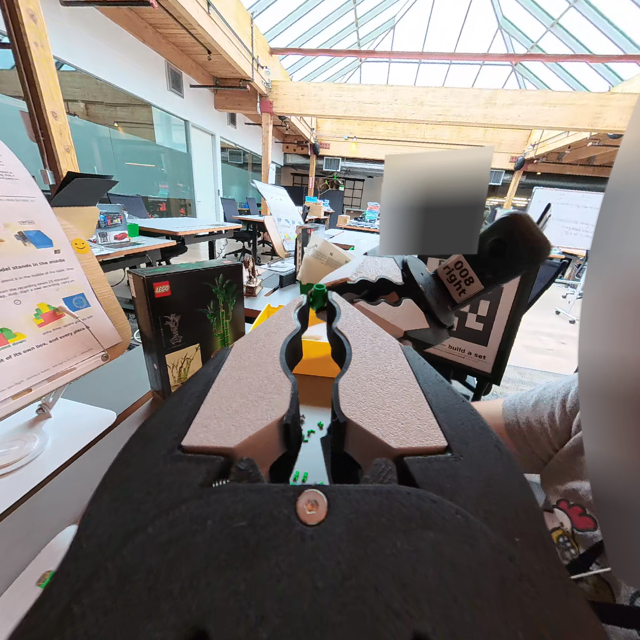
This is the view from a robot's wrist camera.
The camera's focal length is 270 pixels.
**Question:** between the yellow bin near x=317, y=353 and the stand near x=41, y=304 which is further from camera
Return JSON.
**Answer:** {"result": "yellow bin"}

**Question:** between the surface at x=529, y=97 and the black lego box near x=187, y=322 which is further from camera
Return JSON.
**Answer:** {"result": "surface at x=529, y=97"}

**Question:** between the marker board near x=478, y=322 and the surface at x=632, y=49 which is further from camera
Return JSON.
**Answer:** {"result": "surface at x=632, y=49"}

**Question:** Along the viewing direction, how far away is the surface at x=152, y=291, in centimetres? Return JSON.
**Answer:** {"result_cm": 42.7}

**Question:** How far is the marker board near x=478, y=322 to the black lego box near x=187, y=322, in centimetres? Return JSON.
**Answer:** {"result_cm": 64.2}

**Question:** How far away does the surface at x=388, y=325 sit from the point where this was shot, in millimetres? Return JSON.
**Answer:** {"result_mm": 171}

